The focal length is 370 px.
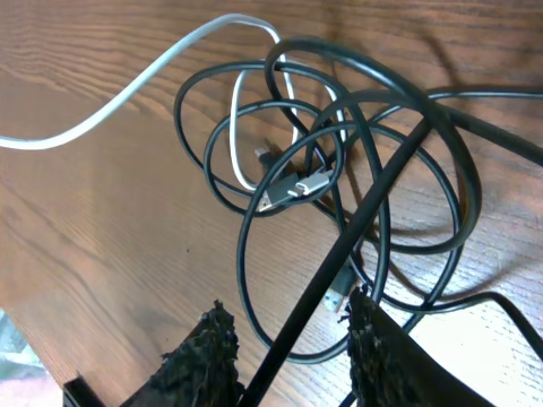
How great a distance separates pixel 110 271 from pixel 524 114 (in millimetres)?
426

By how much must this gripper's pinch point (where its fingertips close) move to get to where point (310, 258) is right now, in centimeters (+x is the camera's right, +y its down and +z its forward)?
(2.5, 0.3, 15.6)

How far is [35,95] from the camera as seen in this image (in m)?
0.528

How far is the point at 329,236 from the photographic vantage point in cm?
24.0

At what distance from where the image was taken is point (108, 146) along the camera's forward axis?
41.0 centimetres

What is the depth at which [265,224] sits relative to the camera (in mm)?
274

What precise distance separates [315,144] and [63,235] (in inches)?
16.97

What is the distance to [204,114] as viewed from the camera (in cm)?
30.5

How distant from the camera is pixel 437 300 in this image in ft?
0.656

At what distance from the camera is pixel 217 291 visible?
315 millimetres

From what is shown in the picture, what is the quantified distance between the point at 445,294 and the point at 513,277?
35 millimetres

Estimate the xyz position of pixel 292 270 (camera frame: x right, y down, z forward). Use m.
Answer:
(0.015, 0.048, 0.262)

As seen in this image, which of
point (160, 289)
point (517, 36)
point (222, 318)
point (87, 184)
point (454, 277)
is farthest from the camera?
point (87, 184)

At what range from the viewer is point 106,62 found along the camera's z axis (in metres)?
0.397

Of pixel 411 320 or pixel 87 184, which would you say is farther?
pixel 87 184

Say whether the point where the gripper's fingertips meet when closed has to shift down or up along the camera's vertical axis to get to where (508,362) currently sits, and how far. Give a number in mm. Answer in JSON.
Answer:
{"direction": "down", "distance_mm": 45}

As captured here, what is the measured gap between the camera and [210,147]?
275mm

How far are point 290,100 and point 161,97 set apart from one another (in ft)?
0.526

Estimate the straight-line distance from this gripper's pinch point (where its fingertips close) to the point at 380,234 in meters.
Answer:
0.102

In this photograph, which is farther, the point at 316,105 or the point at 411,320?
the point at 316,105

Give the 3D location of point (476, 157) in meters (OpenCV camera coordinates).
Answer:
(0.103, -0.023, 0.181)

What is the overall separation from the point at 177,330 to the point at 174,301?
0.030 metres

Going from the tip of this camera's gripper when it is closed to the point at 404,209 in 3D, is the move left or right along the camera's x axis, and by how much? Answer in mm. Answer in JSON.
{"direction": "right", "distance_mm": 74}

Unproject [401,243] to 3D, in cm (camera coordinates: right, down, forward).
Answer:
(7.5, 2.3, 21.0)

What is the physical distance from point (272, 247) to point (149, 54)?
0.220 m

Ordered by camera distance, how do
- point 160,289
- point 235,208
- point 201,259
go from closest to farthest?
point 235,208, point 201,259, point 160,289

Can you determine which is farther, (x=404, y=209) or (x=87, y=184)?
(x=87, y=184)
